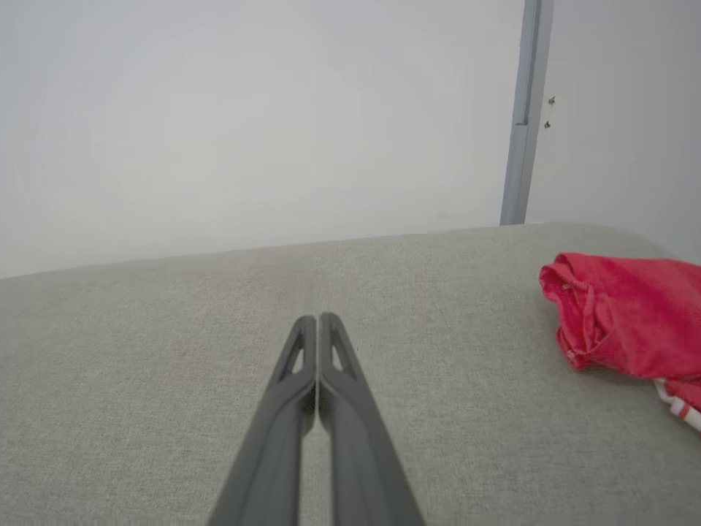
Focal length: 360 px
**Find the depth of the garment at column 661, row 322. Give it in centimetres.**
Its depth is about 25.4 centimetres.

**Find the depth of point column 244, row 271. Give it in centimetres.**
Its depth is about 42.9 centimetres.

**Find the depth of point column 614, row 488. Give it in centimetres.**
Its depth is about 20.6 centimetres.

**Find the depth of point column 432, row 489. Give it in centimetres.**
Its depth is about 21.2 centimetres.

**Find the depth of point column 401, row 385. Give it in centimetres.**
Its depth is about 26.8 centimetres.

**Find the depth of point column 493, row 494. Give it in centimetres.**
Its depth is about 20.8 centimetres.

